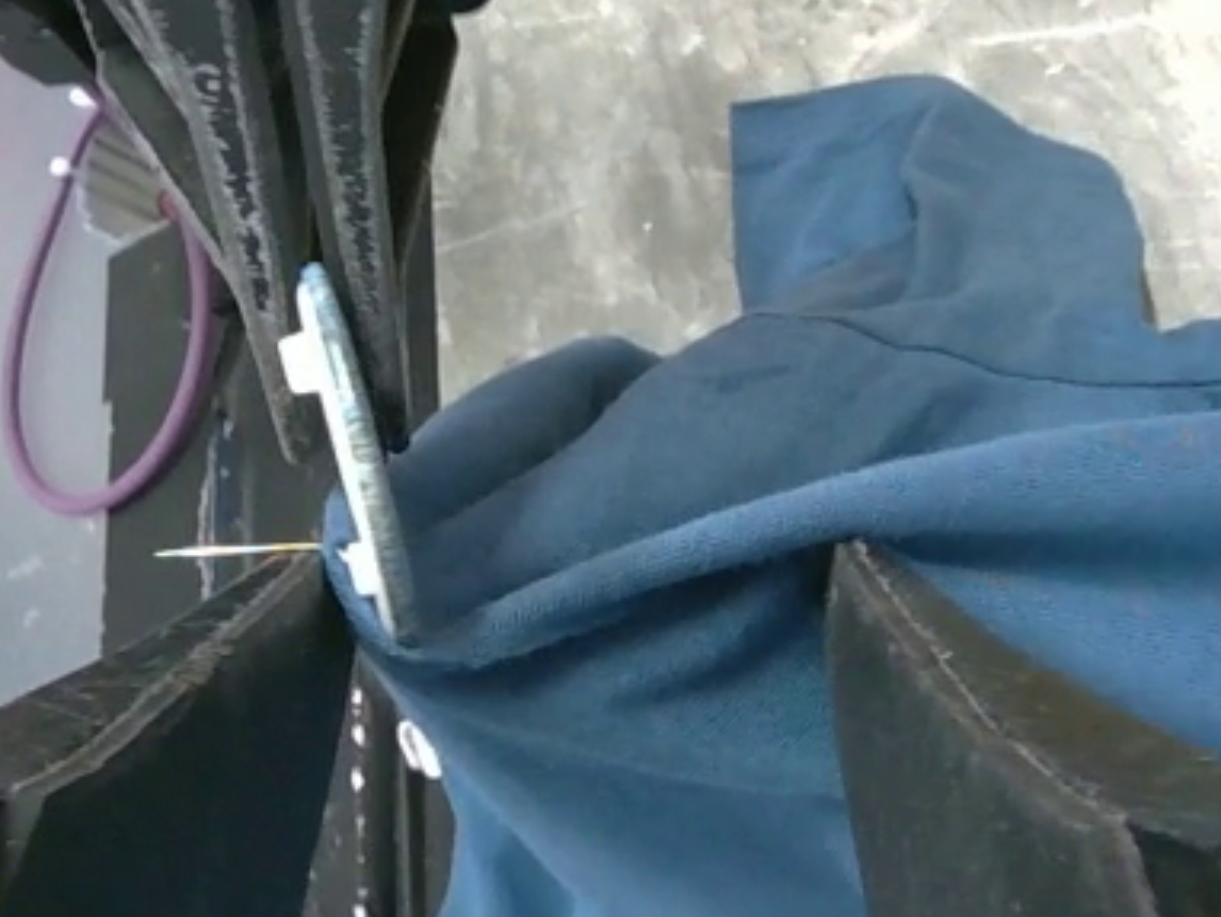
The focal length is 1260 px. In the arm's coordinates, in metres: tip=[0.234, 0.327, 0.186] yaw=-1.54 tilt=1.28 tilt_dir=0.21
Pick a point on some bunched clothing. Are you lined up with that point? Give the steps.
Bunched clothing: pixel (666, 573)
Where the gripper would land if lowered straight down: (585, 565)
Offset right in the picture ~ 0.010 m
Offset up in the picture ~ -0.001 m
Picture right, in the arm's axes = (cos(yaw), sin(yaw)) = (cos(-1.54), sin(-1.54)) = (0.031, -1.000)
Picture up, in the arm's axes = (-sin(yaw), cos(yaw)) = (1.000, 0.031)
Move = offset right * picture right + offset up * picture up = 0.010 * (0.031, -1.000) + (-0.001) * (1.000, 0.031) = (-0.001, -0.010) m
Target = tip + move = (0.234, 0.327) + (-0.001, -0.010) = (0.233, 0.317) m
Length of the move = sqrt((-0.001)**2 + (-0.010)**2) = 0.010 m
Lined up (within 0.02 m)? 0.010 < 0.02, so yes
